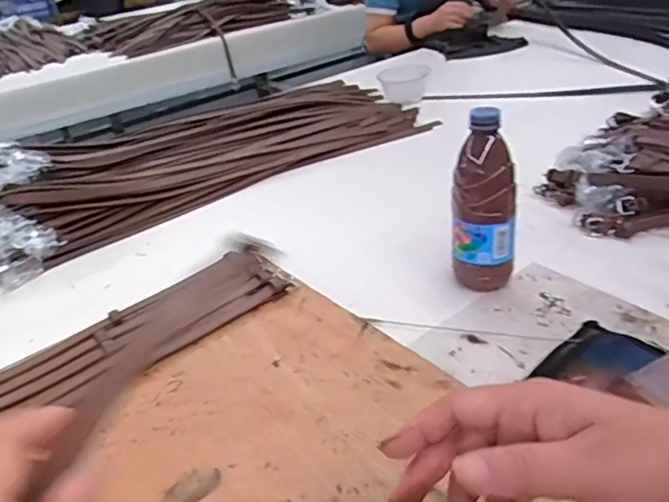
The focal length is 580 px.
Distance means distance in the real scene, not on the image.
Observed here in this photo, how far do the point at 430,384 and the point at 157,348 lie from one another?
0.26 meters

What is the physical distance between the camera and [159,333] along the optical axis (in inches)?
22.74

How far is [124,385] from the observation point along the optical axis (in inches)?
20.57

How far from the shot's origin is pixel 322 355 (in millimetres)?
532

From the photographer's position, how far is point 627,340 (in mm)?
556

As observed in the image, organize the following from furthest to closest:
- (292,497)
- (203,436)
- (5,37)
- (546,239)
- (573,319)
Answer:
(5,37)
(546,239)
(573,319)
(203,436)
(292,497)

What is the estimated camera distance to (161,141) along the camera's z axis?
104.5 cm

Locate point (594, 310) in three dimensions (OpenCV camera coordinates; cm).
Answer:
(27.4, 6.3, 60.7)

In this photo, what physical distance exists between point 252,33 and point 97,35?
654 mm

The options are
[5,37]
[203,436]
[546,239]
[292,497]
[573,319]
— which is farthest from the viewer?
[5,37]

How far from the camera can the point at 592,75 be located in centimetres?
147.6

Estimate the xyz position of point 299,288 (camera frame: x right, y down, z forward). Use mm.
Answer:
(-38, 40, 626)

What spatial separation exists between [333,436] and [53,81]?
201.1 centimetres

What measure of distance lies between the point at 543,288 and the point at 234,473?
39.8cm

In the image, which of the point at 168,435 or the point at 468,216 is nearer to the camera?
the point at 168,435

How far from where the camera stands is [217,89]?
86.66 inches

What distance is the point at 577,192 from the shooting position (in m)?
0.78

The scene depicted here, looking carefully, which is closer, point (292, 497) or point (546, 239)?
point (292, 497)

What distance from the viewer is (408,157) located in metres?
0.89

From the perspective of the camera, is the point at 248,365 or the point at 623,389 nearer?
the point at 623,389

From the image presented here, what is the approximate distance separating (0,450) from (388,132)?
0.95m

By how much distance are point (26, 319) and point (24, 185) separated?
0.832 feet

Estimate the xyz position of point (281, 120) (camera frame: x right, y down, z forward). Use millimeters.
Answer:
(-104, -254, 1117)
